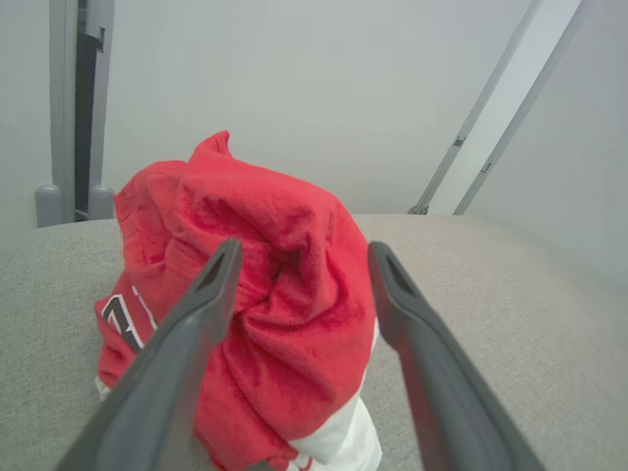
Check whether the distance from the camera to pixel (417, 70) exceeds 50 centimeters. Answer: yes
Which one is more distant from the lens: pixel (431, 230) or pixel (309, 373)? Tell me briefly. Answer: Pixel (431, 230) is the farther one.
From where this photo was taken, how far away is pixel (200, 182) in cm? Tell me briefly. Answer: I'd estimate 14.4 centimeters.
